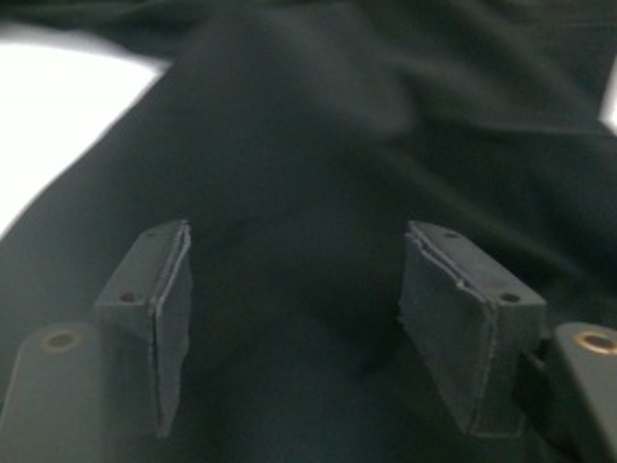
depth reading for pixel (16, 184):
15.8cm
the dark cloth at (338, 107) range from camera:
16.6cm
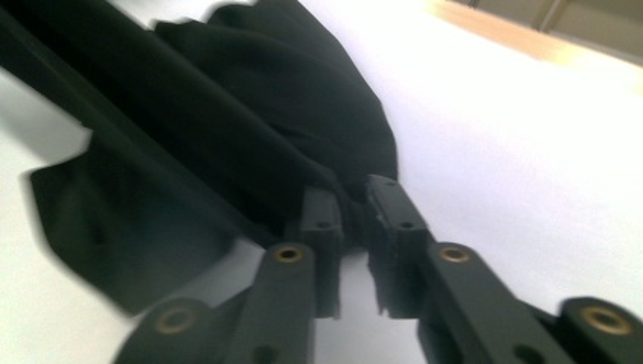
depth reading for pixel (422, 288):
7.7cm
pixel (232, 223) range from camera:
13.6cm
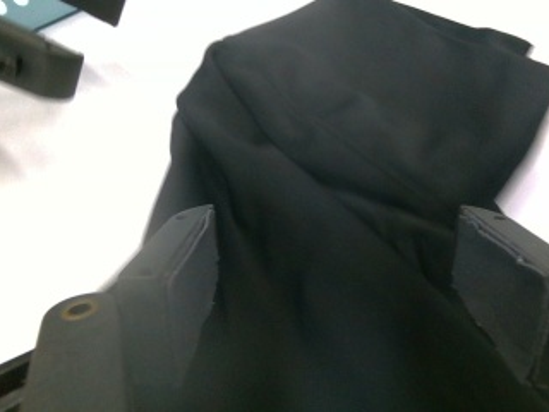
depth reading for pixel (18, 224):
18.8cm
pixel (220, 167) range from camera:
18.3cm
